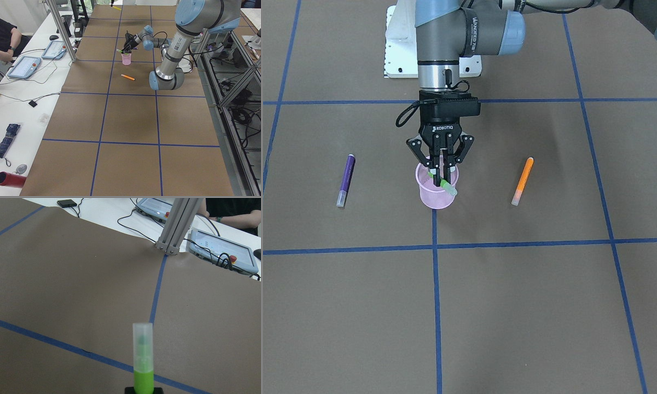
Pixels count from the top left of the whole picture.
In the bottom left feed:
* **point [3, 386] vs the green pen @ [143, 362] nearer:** the green pen @ [143, 362]
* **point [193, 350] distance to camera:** 354 mm
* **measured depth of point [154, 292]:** 436 mm
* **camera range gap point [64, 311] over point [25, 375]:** 84 mm
